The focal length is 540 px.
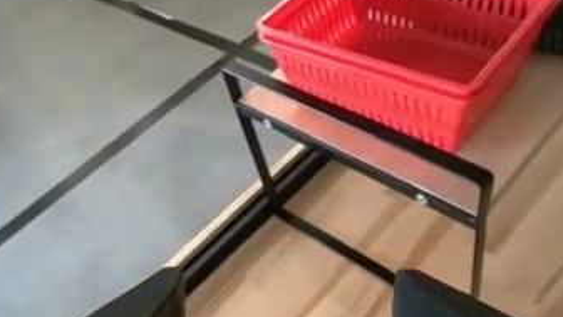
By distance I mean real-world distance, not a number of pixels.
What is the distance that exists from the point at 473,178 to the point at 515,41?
91mm

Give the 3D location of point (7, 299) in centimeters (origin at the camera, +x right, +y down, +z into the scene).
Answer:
(-86.8, 44.4, 163.6)

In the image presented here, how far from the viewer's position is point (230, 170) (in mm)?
1854

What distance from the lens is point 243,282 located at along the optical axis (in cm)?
48.0

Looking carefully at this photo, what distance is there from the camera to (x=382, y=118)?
373 millimetres

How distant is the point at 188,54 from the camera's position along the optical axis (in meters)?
2.44

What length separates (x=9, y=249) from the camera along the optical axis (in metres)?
1.80

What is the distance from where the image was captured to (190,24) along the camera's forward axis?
8.520ft

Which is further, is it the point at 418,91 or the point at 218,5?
the point at 218,5

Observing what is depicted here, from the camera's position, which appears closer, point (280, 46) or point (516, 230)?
point (280, 46)

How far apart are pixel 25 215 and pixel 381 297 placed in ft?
5.81

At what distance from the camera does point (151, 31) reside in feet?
8.69

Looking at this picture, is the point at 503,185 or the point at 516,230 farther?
the point at 516,230

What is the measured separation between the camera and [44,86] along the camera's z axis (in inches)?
98.06

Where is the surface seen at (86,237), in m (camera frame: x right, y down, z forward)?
(-0.654, 0.263, 1.764)

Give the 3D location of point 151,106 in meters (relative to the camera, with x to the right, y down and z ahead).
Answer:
(-0.534, -0.211, 2.217)

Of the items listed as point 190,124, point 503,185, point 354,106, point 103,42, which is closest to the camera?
point 503,185

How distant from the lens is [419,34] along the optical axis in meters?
0.45

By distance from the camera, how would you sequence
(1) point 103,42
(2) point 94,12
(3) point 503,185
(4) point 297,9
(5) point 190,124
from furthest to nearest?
(2) point 94,12, (1) point 103,42, (5) point 190,124, (4) point 297,9, (3) point 503,185

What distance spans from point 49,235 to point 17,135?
670 millimetres

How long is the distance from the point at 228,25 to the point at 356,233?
2.13 meters

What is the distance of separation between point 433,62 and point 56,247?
162.9 centimetres

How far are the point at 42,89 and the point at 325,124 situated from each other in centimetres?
238.7
